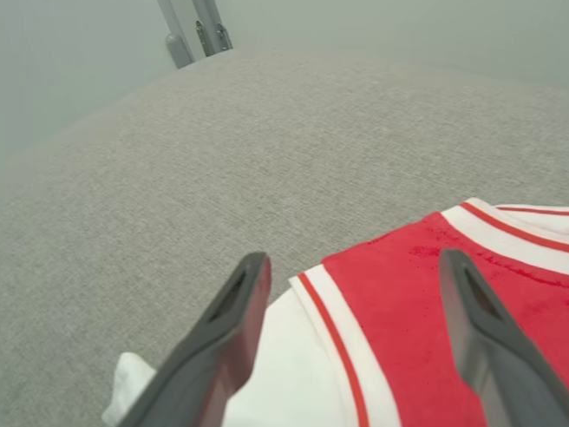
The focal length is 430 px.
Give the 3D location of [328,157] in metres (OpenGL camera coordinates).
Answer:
(0.030, 0.038, -0.289)

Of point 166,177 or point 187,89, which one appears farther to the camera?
point 187,89

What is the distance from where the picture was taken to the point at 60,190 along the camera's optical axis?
1.191 ft

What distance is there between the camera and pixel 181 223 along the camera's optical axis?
0.28 m

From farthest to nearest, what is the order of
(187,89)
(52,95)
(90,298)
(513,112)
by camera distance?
(52,95) > (187,89) > (513,112) > (90,298)

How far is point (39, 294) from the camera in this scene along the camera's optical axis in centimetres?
27.3

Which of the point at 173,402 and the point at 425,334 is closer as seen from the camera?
the point at 173,402

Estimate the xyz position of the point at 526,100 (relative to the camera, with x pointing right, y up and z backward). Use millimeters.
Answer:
(179, 84, -299)

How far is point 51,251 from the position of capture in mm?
301

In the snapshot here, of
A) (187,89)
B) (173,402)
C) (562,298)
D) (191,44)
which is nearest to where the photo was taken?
(173,402)

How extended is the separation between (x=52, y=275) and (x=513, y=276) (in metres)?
0.27

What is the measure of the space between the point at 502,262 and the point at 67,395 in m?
0.21

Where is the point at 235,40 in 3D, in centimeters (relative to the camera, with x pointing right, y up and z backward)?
(-11.9, 43.4, -110.7)

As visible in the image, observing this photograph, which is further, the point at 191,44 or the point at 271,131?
the point at 191,44

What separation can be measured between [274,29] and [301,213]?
2.727 ft

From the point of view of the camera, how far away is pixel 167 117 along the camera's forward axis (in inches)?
16.31

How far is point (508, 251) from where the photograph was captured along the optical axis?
0.605 ft

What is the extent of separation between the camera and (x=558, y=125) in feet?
0.86

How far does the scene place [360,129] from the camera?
30.7 cm

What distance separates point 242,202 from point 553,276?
0.18 metres

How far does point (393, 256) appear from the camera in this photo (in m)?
0.20

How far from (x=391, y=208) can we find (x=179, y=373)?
0.591ft

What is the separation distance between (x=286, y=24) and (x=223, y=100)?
1.998ft
